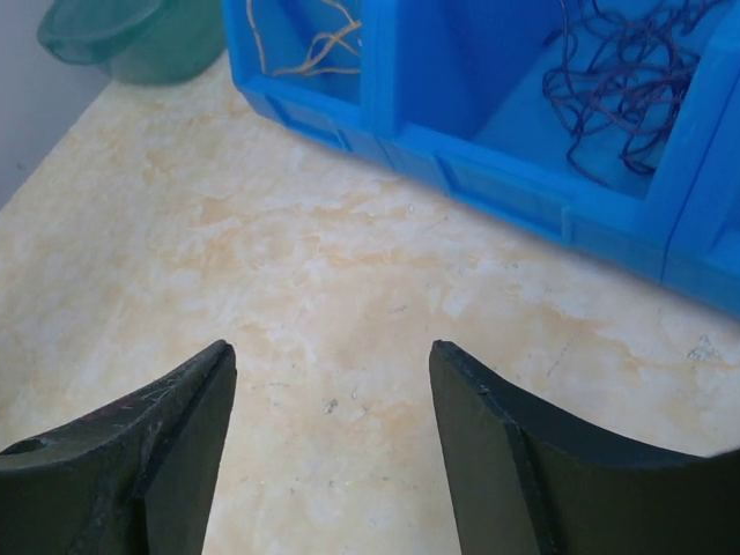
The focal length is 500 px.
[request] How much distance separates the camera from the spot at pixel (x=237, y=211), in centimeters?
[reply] 37.9 cm
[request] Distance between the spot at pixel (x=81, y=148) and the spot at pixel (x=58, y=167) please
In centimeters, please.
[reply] 3.4 cm
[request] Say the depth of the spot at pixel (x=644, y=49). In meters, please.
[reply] 0.295 m
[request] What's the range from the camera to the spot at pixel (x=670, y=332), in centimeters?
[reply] 22.1 cm
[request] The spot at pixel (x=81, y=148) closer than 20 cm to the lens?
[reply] no
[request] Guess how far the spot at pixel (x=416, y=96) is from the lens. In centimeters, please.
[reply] 26.4 cm
